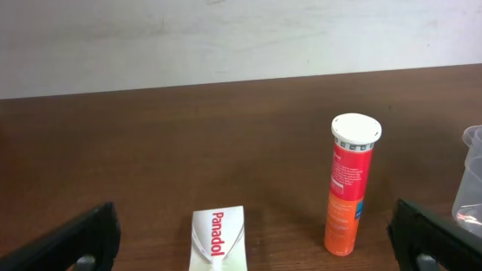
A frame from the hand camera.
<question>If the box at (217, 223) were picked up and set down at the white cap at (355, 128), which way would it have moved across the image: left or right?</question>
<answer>right</answer>
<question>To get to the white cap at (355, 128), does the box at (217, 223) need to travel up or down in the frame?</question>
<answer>up</answer>
